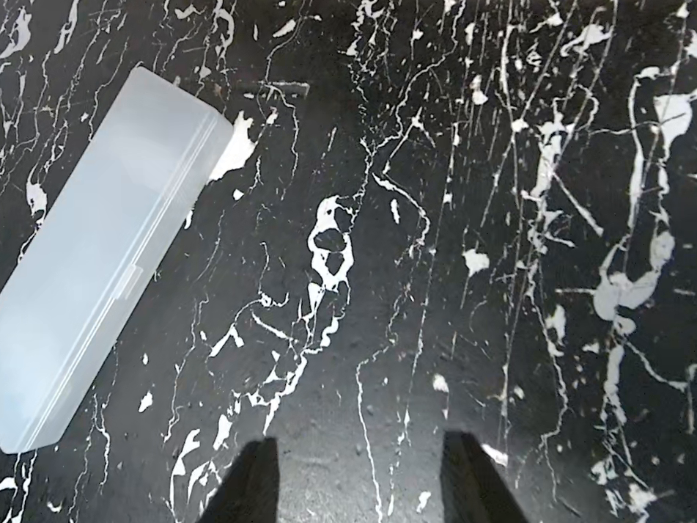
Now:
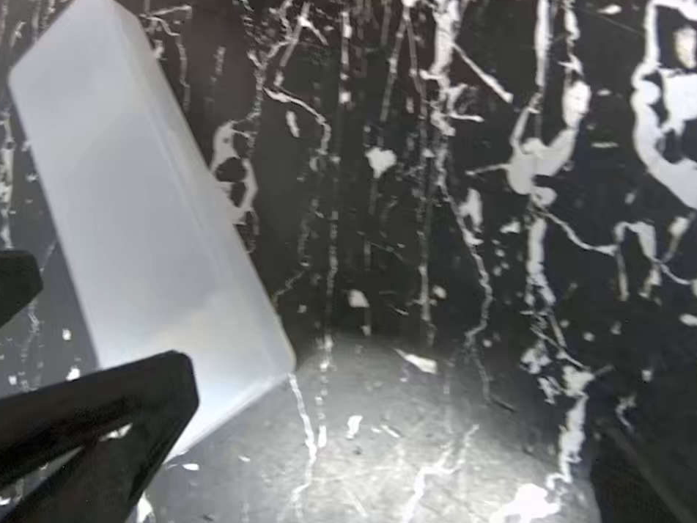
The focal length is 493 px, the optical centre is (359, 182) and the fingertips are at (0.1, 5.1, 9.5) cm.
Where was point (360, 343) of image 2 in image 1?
[437, 424]
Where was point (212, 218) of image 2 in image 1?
[305, 282]
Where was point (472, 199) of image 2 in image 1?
[558, 315]
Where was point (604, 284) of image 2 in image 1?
[673, 415]
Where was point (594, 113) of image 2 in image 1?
[677, 262]
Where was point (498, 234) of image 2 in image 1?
[580, 351]
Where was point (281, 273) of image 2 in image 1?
[368, 345]
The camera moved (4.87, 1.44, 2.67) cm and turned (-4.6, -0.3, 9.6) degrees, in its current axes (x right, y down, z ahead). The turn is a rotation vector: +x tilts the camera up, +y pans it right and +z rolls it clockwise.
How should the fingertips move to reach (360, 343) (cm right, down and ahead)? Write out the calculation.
Same point in image 1: (437, 424)
Lens distortion: small
Without the rotation = (437, 424) rotated by (4.6, 0.3, -9.6) degrees = (472, 361)
Parallax in x = 472 - 360 = 112 px
Pixels from centre = 472 - 359 = 113 px
Depth = (focal length * move right - pixels from centre * move ahead) / parallax = (493 * 4.87 - 113 * 2.67) / 112 = (2400.91 - 301.71) / 112 = 2099.2 / 112 = 18.7 cm
Right of the camera ~ 0.0 cm
Down from the camera ~ 5.7 cm
Offset = (right, down, depth) - fingertips = (0.0, 5.7, 18.7) - (0.1, 5.1, 9.5) = (-0.1, 0.6, 9.2) cm
Between the fingers? no
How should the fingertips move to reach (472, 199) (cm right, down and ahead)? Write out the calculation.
Same point in image 1: (558, 315)
Lens distortion: small
Without the rotation = (558, 315) rotated by (4.6, 0.3, -9.6) degrees = (574, 239)
Parallax in x = 574 - 472 = 102 px
Pixels from centre = 574 - 359 = 215 px
Depth = (focal length * move right - pixels from centre * move ahead) / parallax = (493 * 4.87 - 215 * 2.67) / 102 = (2400.91 - 574.05) / 102 = 1826.86 / 102 = 17.9 cm
Right of the camera = (x - centre x) * depth / focal length = (472 - 359) * 17.9 / 493 = 4.1 cm
Down from the camera = (y - centre y) * depth / focal length = (199 - 182) * 17.9 / 493 = 0.6 cm
Offset = (right, down, depth) - fingertips = (4.1, 0.6, 17.9) - (0.1, 5.1, 9.5) = (4.0, -4.5, 8.4) cm
Between the fingers? no
